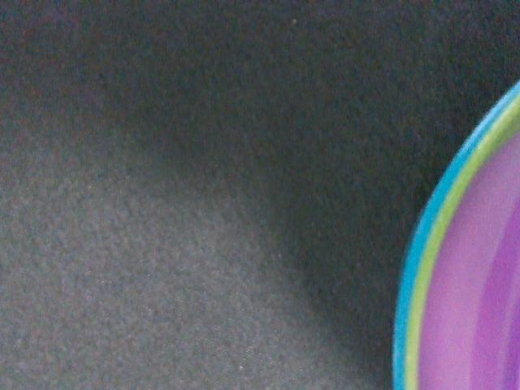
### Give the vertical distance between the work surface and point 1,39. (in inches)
It's 0.0 inches up.

